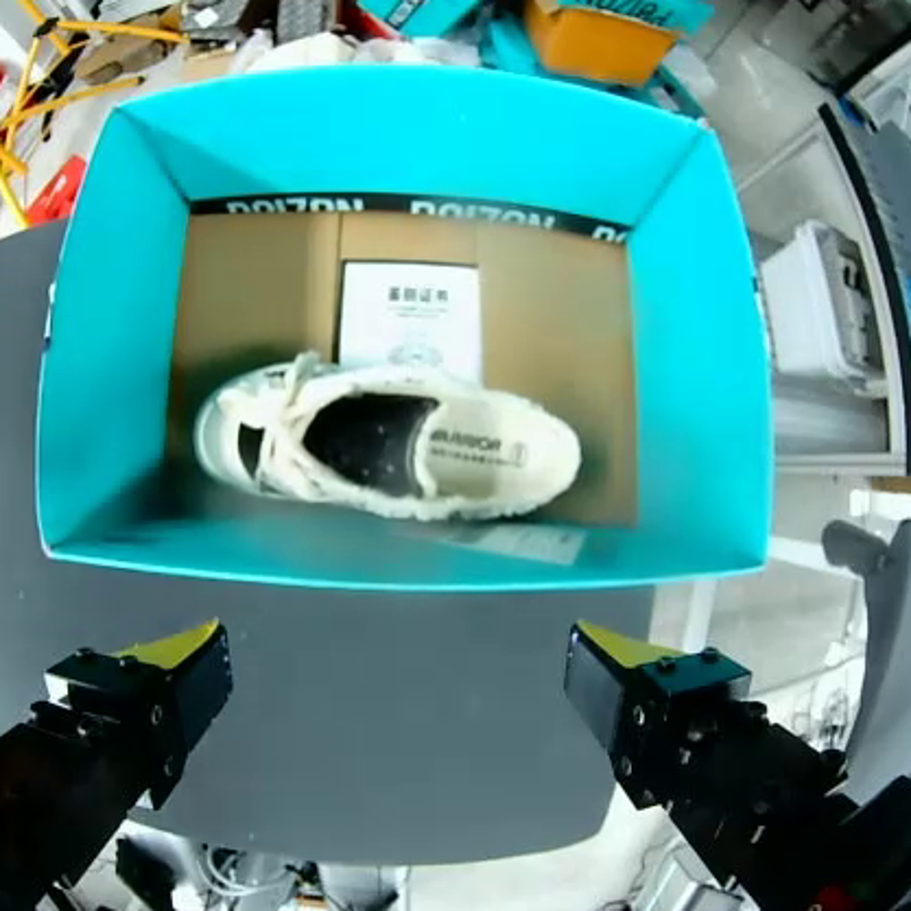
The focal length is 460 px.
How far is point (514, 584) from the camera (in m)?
0.190
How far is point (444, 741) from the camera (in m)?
0.352
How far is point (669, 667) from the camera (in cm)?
7.7
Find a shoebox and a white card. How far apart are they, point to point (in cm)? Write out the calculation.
Shoebox: pixel (213, 241), depth ≈ 33.8 cm
White card: pixel (407, 311), depth ≈ 34.6 cm
Offset across the image ≈ 18.1 cm
Depth offset = 34.6 - 33.8 = 0.8 cm
Straight-line distance = sqrt(offset across the image^2 + depth offset^2) = sqrt(18.1^2 + 0.8^2) = 18.1 cm
